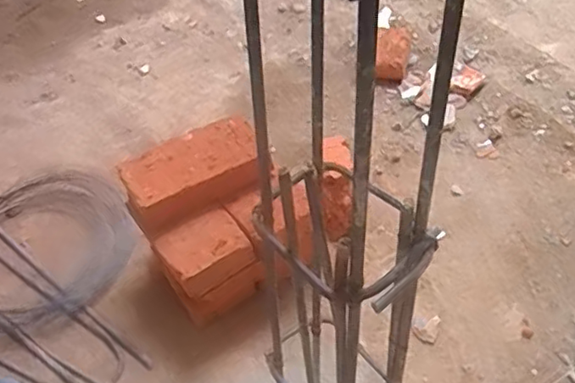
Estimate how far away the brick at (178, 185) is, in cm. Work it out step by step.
Endpoints: (128, 203), (254, 140)
True span: about 20.0 cm
Span in pixels = sqrt((254 - 128)^2 + (203 - 140)^2) = 141 px
Focal length: about 580 px
Distance = focal length * true span / span in pixels = 580 * 20.0 / 141 = 82.3 cm
